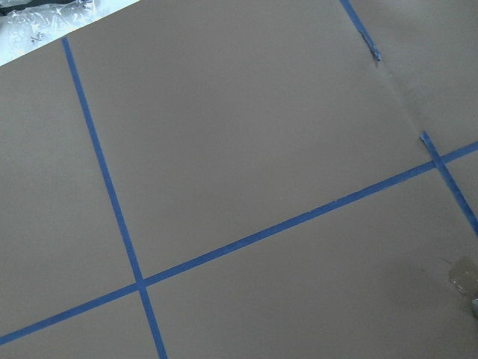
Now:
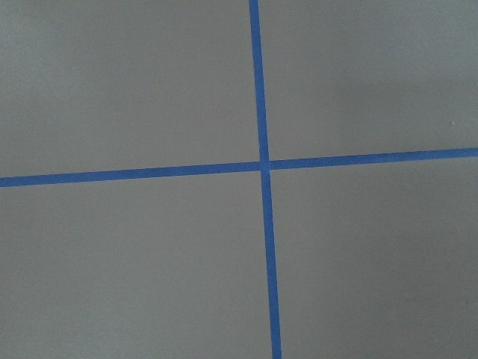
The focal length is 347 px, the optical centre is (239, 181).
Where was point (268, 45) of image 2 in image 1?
[122, 188]
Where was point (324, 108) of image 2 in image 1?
[177, 222]
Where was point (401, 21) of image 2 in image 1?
[217, 133]
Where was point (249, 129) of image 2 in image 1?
[123, 258]
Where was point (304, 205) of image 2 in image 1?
[182, 307]
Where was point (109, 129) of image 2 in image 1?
[22, 293]
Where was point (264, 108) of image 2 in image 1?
[131, 237]
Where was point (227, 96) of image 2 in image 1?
[101, 237]
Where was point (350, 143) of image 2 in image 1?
[205, 243]
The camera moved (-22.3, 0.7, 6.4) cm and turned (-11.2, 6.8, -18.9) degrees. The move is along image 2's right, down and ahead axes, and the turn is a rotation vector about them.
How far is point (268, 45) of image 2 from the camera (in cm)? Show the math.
In image 1: (122, 188)
Lens distortion: small
With the camera's turn undone = (122, 188) rotated by (11.2, -6.8, 18.9) degrees = (87, 71)
Disparity in x = 87 − 268 = -181 px
Pixels from centre = 87 − 239 = -152 px
Depth = (focal length × move right − pixels from centre × move ahead) / disparity = (347 × (-22.3) − (-152) × 6.4) / (-181) = (-7738.1 − (-972.8)) / (-181) = -6765.3 / (-181) = 37.4 cm
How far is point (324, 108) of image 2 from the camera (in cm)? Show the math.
In image 1: (177, 222)
Lens distortion: small
With the camera's turn undone = (177, 222) rotated by (11.2, -6.8, 18.9) degrees = (135, 125)
Disparity in x = 135 − 324 = -189 px
Pixels from centre = 135 − 239 = -104 px
Depth = (focal length × move right − pixels from centre × move ahead) / disparity = (347 × (-22.3) − (-104) × 6.4) / (-189) = (-7738.1 − (-665.6)) / (-189) = -7072.5 / (-189) = 37.4 cm
